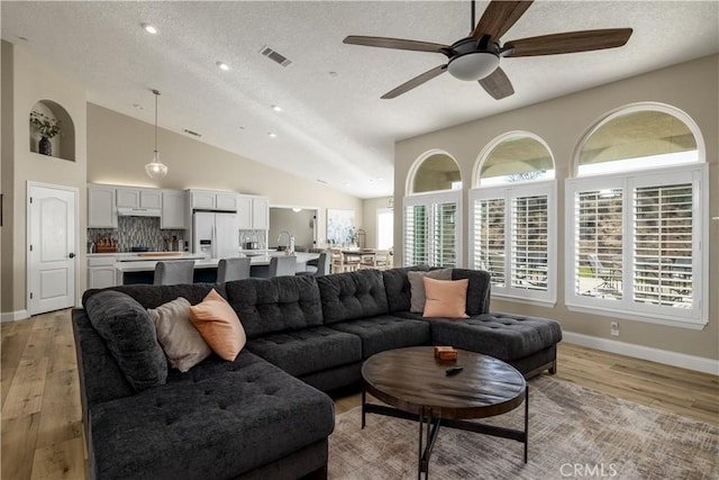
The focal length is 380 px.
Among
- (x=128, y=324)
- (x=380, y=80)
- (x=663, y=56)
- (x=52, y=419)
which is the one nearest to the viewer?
(x=128, y=324)

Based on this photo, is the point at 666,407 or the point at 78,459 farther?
the point at 666,407

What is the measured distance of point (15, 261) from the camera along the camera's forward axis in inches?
213

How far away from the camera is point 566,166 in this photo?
4352 mm

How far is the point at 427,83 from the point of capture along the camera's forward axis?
4.38 meters

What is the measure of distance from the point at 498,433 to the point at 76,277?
7043 mm

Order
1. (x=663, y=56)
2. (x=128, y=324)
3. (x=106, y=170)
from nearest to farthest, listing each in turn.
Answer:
(x=128, y=324)
(x=663, y=56)
(x=106, y=170)

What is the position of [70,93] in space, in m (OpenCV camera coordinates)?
(-4.79, -2.42, 6.31)

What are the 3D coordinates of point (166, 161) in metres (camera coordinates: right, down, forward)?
(-4.17, -1.70, 8.23)

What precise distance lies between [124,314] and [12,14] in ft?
16.1

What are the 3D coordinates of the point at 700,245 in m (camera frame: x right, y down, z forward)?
(3.07, 0.05, 3.43)

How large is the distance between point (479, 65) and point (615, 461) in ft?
7.85

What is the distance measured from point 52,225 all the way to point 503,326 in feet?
22.0

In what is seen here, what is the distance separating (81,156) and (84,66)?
5.32 feet

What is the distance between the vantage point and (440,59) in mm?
3873

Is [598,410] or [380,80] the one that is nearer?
[598,410]

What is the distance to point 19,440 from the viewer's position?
90.1 inches

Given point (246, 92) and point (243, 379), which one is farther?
point (246, 92)

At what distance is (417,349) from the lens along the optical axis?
264cm

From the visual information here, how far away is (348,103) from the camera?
5273mm

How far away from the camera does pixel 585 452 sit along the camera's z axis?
218 centimetres

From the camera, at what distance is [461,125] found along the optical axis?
5.48 metres

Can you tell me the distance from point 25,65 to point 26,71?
7 centimetres
